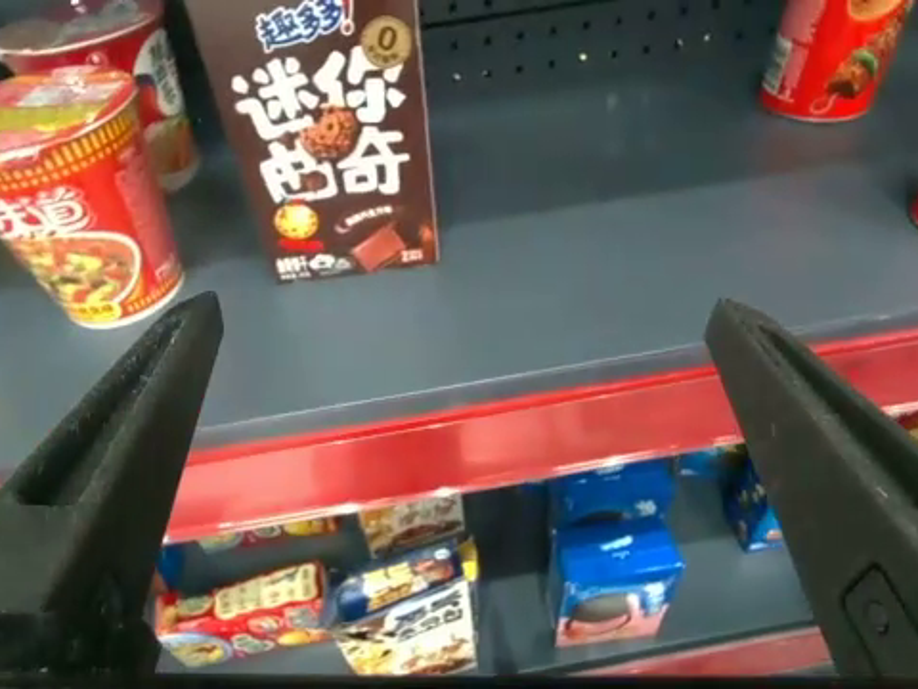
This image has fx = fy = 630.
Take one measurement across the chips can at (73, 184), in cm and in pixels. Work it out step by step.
True span ≈ 7.4 cm
Endpoints: (9, 247), (138, 122)
Span in the image = √((138 − 9)² + (247 − 122)²) = 180 px
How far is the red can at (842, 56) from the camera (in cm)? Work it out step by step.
True span ≈ 6.7 cm
Endpoints: (779, 32), (884, 72)
Span in the image = √((884 − 779)² + (72 − 32)²) = 112 px
Depth = focal length × true span ÷ span in the image = 630 × 6.7 ÷ 112 = 37.7 cm
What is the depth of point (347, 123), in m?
0.261
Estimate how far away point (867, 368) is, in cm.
27.7
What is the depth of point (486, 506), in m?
0.644
